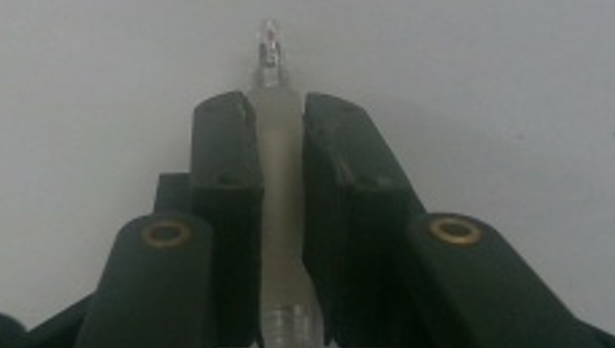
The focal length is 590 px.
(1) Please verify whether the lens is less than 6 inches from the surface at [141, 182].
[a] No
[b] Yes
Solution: [b] Yes
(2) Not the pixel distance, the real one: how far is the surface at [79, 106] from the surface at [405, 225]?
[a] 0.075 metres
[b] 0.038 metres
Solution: [a] 0.075 metres
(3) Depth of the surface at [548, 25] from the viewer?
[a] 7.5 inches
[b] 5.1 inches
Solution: [b] 5.1 inches
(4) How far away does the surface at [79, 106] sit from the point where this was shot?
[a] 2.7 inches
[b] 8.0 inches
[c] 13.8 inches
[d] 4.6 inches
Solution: [d] 4.6 inches
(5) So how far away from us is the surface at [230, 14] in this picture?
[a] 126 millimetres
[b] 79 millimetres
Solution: [a] 126 millimetres
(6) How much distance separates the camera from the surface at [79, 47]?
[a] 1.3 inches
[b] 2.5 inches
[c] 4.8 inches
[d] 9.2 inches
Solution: [c] 4.8 inches
